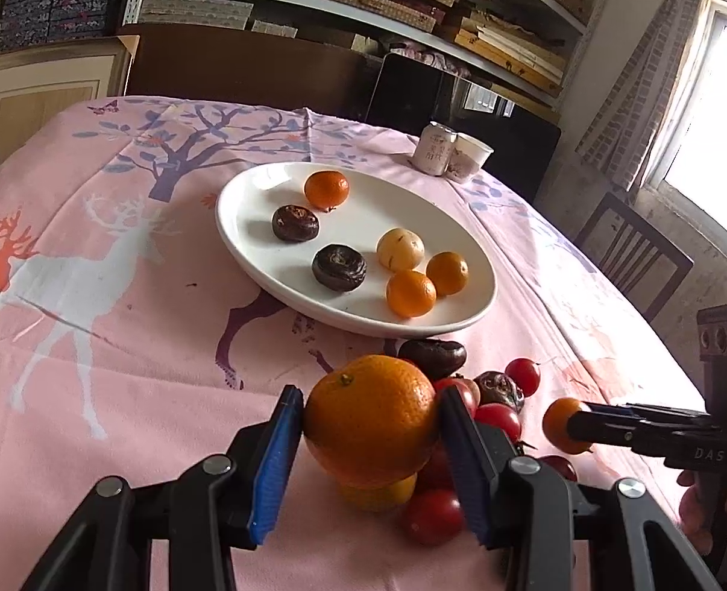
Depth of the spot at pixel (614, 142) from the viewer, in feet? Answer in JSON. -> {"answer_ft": 4}
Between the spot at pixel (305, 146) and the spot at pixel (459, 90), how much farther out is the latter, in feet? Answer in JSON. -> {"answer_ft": 2}
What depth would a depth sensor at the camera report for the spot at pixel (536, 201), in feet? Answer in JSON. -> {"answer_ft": 6}
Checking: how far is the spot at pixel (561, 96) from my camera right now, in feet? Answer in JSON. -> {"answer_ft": 5}
